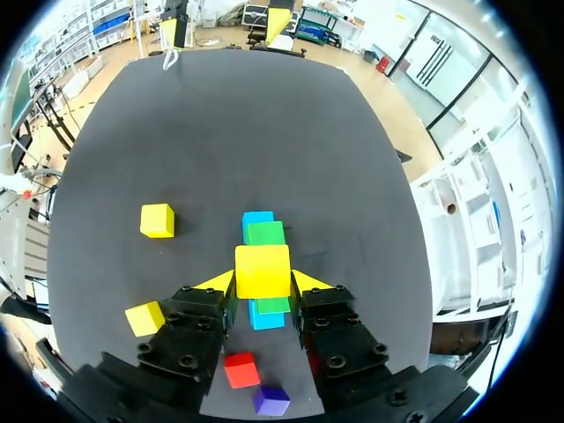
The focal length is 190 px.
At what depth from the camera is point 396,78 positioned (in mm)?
2625

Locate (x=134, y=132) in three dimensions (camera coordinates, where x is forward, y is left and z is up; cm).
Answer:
(22.6, 22.0, 11.8)

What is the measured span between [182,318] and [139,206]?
183mm

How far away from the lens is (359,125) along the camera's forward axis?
33.9 cm

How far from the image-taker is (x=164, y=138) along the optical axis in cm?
23.2

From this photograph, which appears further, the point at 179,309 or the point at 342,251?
the point at 342,251

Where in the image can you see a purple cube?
(271, 401)

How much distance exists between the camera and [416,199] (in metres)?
1.107

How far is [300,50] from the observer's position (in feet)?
7.147

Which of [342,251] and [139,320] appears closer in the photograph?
[139,320]

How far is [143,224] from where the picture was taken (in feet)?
0.518

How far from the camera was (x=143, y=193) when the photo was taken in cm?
19.8

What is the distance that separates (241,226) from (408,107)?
3740 mm

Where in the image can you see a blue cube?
(257,218)

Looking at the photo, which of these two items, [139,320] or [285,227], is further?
[285,227]

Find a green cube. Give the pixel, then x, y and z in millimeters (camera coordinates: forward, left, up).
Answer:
[265, 233], at (153, 4, -24)

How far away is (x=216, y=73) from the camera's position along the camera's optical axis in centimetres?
31.4

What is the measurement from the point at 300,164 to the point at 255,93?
17.3 cm

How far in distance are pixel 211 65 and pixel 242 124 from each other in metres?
0.226

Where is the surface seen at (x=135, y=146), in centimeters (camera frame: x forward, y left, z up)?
(21.8, 20.4, 8.9)
